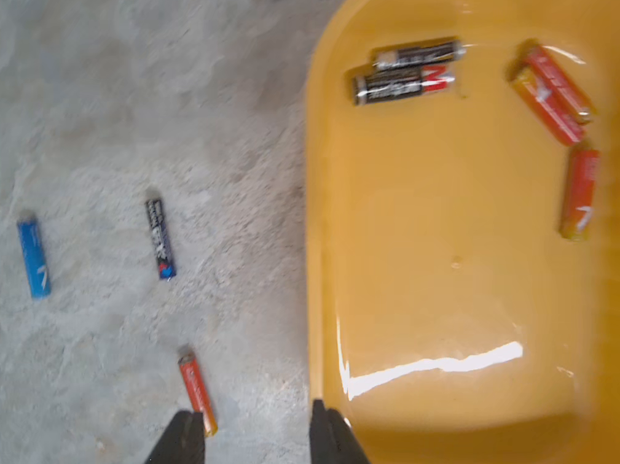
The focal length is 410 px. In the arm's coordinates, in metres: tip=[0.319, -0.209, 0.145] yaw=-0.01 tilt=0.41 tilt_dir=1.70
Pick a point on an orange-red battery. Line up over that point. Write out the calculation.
Orange-red battery: pixel (192, 377)
Going straight down, the gripper lands at: (278, 266)
Gap right in the picture ≈ -0.047 m
Gap up in the picture ≈ -0.057 m
Picture right, in the arm's axes = (cos(yaw), sin(yaw)) = (cos(-0.01), sin(-0.01)) = (1.000, -0.010)
Picture up, in the arm's axes = (-sin(yaw), cos(yaw)) = (0.010, 1.000)
Move = gap right * picture right + gap up * picture up = -0.047 * (1.000, -0.010) + (-0.057) * (0.010, 1.000) = (-0.048, -0.057) m
Target = tip + move = (0.319, -0.209) + (-0.048, -0.057) = (0.271, -0.266) m
Distance to move = sqrt((-0.048)^2 + (-0.057)^2) = 0.075 m
Lined up already (within 0.02 m)? 0.075 >= 0.02, so no
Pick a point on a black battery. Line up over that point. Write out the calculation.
Black battery: pixel (413, 81)
Going straight down, the gripper lands at: (278, 266)
Gap right in the picture ≈ 0.067 m
Gap up in the picture ≈ 0.091 m
Picture right, in the arm's axes = (cos(yaw), sin(yaw)) = (cos(-0.01), sin(-0.01)) = (1.000, -0.010)
Picture up, in the arm's axes = (-sin(yaw), cos(yaw)) = (0.010, 1.000)
Move = gap right * picture right + gap up * picture up = 0.067 * (1.000, -0.010) + 0.091 * (0.010, 1.000) = (0.068, 0.090) m
Target = tip + move = (0.319, -0.209) + (0.068, 0.090) = (0.387, -0.119) m
Distance to move = sqrt(0.068^2 + 0.090^2) = 0.113 m
Lined up already (within 0.02 m)? 0.113 >= 0.02, so no
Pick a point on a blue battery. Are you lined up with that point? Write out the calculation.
Blue battery: pixel (28, 226)
Going straight down, the gripper lands at: (278, 266)
Gap right in the picture ≈ -0.138 m
Gap up in the picture ≈ 0.021 m
Picture right, in the arm's axes = (cos(yaw), sin(yaw)) = (cos(-0.01), sin(-0.01)) = (1.000, -0.010)
Picture up, in the arm's axes = (-sin(yaw), cos(yaw)) = (0.010, 1.000)
Move = gap right * picture right + gap up * picture up = -0.138 * (1.000, -0.010) + 0.021 * (0.010, 1.000) = (-0.138, 0.022) m
Target = tip + move = (0.319, -0.209) + (-0.138, 0.022) = (0.181, -0.187) m
Distance to move = sqrt((-0.138)^2 + 0.022^2) = 0.140 m
Lined up (within 0.02 m)? 0.140 >= 0.02, so no
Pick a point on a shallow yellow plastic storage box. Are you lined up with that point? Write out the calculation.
Shallow yellow plastic storage box: pixel (532, 369)
Going straight down, the gripper lands at: (278, 266)
Gap right in the picture ≈ 0.136 m
Gap up in the picture ≈ -0.051 m
Picture right, in the arm's axes = (cos(yaw), sin(yaw)) = (cos(-0.01), sin(-0.01)) = (1.000, -0.010)
Picture up, in the arm's axes = (-sin(yaw), cos(yaw)) = (0.010, 1.000)
Move = gap right * picture right + gap up * picture up = 0.136 * (1.000, -0.010) + (-0.051) * (0.010, 1.000) = (0.135, -0.052) m
Target = tip + move = (0.319, -0.209) + (0.135, -0.052) = (0.454, -0.261) m
Distance to move = sqrt(0.135^2 + (-0.052)^2) = 0.145 m
Lined up (within 0.02 m)? 0.145 >= 0.02, so no
